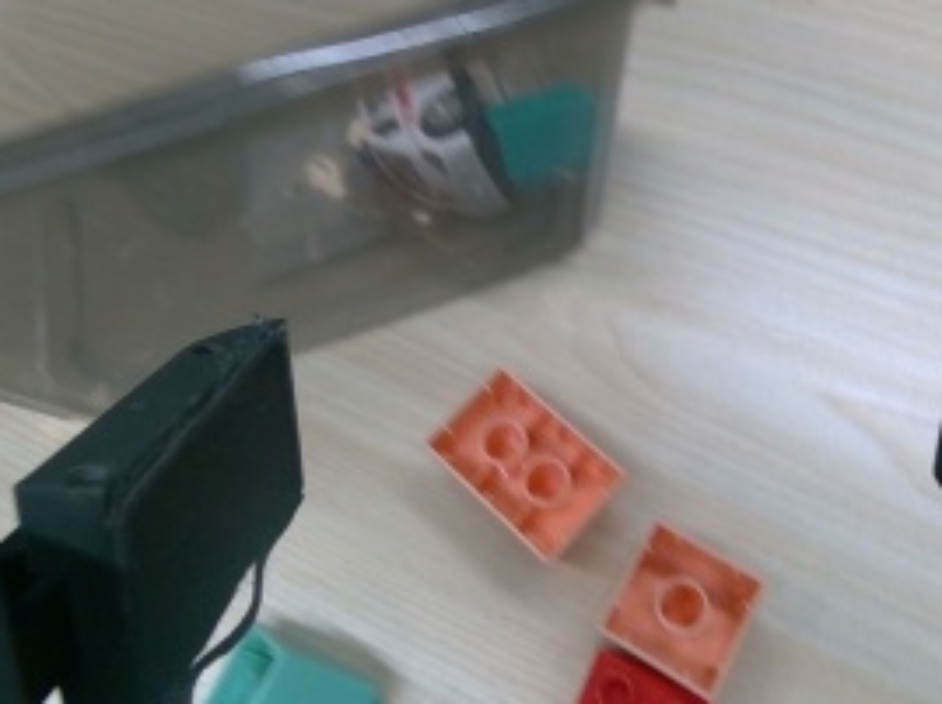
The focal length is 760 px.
- Does moving the smaller orange brick at (684,607) rightward, as the camera sees it, eat into the gap between it and the teal brick at (295,688)?
= no
- Which half of a non-mirrored copy of this photo contains the red brick at (635,691), right or left?
= right
- Passing an item from the spot of the orange four-stud building brick at (527,464) to the spot of the teal brick at (295,688), which image direction does it move: left or right?
= left
- Would the red brick at (635,691) be cut away before the middle if you cropped the photo bit by bit from its right side?
= yes
